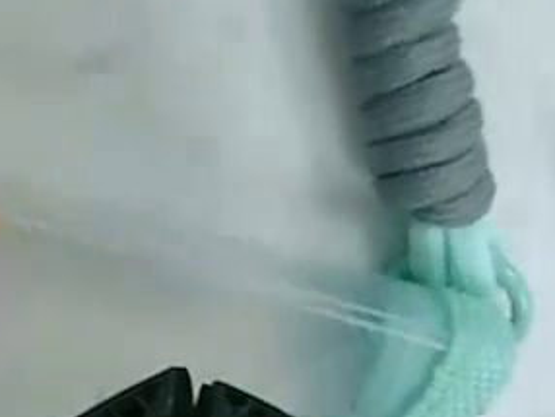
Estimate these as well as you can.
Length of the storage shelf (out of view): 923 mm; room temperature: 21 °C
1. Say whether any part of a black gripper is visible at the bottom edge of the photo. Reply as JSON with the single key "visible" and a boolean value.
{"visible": true}
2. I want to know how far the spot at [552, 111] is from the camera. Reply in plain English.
About 6.7in.
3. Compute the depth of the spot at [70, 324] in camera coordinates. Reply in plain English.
The camera is 6.6in from the spot at [70, 324].
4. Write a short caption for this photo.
Grey wrapped cord with mint-green loops
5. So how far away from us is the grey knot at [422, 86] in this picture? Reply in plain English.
I'd estimate 6.1in.
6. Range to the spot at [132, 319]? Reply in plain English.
Roughly 6.7in from the viewpoint.
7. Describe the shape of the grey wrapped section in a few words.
Roughly cylindrical, with coiled ridges
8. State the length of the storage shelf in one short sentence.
The storage shelf is 923 mm long.
